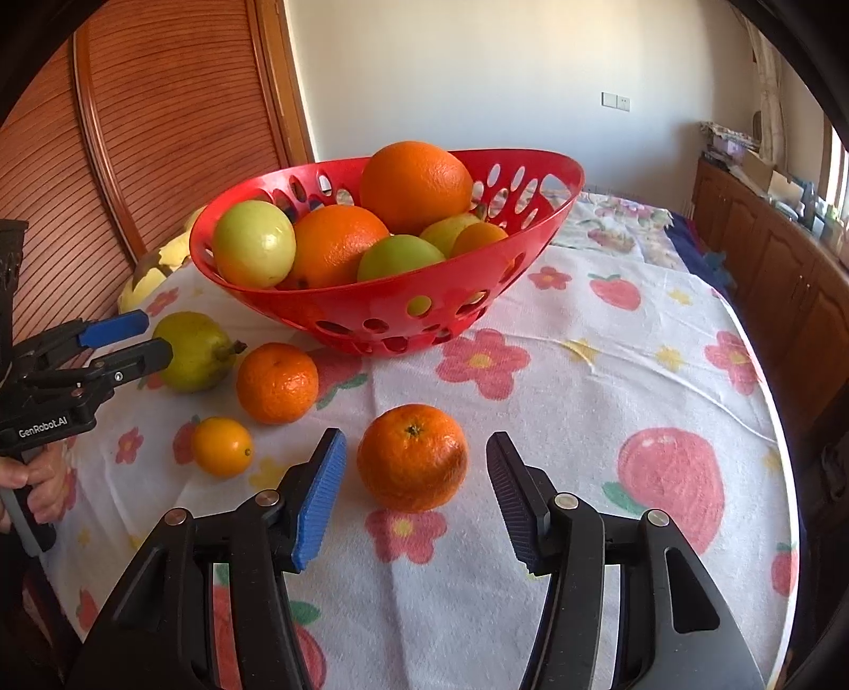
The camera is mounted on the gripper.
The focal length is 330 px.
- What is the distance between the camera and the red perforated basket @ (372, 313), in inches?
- Roughly 5 in from the viewpoint.
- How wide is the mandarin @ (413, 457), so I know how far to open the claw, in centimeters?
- I'd say 5 cm.
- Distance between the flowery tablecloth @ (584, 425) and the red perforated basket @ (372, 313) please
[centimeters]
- Roughly 12 cm in a straight line.
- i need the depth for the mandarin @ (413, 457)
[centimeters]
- Depth: 12 cm.
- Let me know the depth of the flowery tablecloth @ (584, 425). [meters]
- Depth: 0.16 m.
